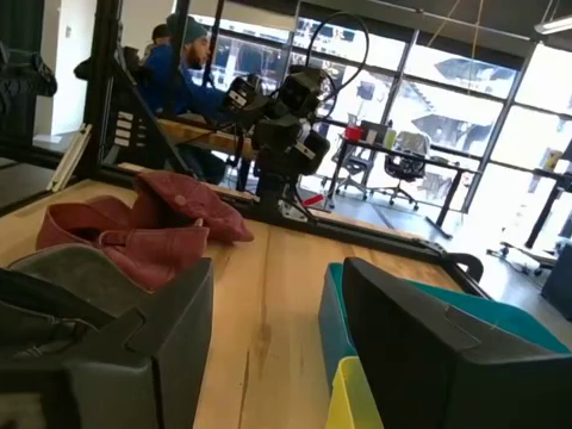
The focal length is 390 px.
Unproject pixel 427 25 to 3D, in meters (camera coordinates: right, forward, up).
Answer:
(1.453, 4.154, 1.962)

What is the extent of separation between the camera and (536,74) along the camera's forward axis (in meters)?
4.191

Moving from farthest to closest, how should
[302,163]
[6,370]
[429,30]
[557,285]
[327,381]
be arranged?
[429,30] → [557,285] → [302,163] → [327,381] → [6,370]

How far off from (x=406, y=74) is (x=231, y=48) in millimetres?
1894

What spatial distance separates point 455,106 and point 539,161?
1.051 metres

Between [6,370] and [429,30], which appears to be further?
[429,30]

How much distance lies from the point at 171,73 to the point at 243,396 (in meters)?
1.824

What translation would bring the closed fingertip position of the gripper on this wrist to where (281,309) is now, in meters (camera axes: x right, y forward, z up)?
(-0.006, 0.369, -0.098)

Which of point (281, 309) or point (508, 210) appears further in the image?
point (508, 210)

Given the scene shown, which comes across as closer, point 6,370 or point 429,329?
point 6,370

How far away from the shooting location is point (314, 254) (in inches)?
26.66

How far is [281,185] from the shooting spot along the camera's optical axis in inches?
30.14

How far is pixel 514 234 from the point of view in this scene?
14.550ft

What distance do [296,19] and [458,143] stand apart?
86.07 inches

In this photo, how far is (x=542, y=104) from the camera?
4249 mm

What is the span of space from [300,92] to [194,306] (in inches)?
22.00

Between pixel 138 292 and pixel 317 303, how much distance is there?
9.84 inches

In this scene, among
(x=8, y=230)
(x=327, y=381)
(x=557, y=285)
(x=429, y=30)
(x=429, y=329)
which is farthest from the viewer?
(x=429, y=30)

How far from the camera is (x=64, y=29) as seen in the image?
3208mm

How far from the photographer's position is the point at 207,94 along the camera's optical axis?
187.2 cm

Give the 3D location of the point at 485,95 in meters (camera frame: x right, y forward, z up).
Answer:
(2.087, 4.270, 1.249)

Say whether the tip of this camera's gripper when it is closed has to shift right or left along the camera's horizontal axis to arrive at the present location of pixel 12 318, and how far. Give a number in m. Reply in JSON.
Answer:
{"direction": "left", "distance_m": 0.197}

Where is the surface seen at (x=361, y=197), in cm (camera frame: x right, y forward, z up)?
(85.3, 455.5, 19.8)

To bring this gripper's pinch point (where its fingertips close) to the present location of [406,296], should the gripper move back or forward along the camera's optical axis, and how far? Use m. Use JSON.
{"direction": "back", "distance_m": 0.027}

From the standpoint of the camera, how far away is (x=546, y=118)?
168.04 inches

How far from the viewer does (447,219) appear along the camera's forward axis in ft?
15.074

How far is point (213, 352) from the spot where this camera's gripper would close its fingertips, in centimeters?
29.3
